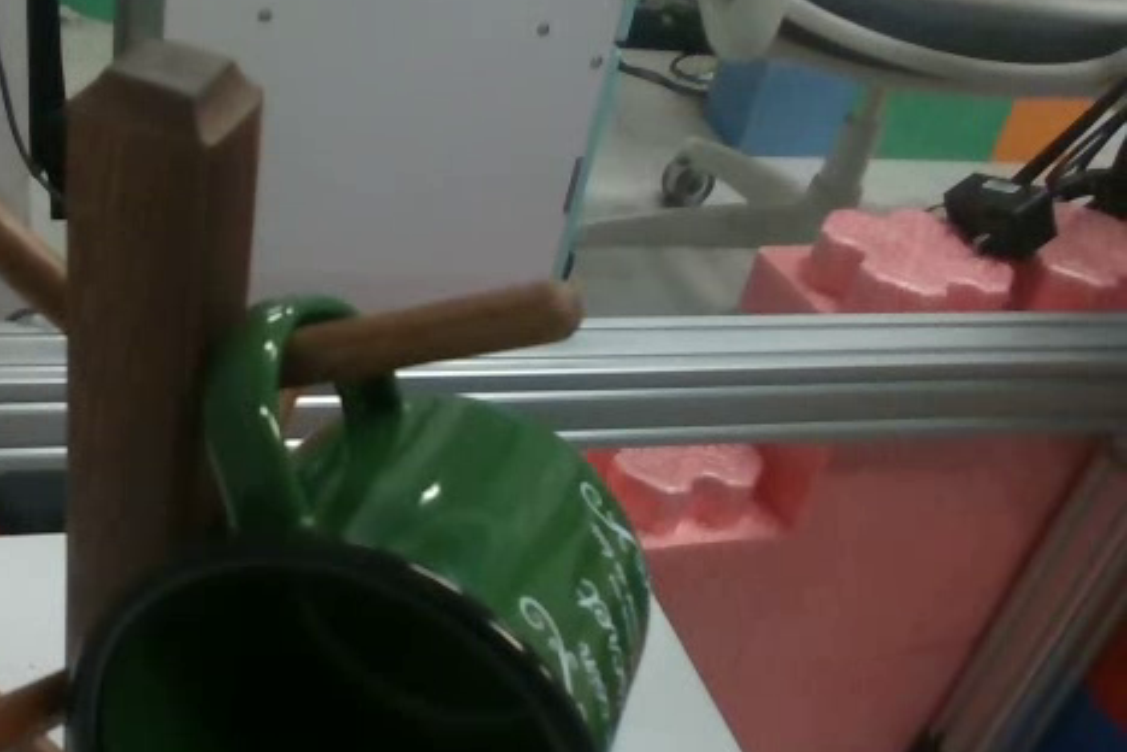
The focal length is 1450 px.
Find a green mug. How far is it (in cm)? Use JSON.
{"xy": [449, 719], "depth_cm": 30.8}
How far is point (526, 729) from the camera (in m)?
0.29
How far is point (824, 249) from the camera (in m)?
1.08
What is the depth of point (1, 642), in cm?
56.9
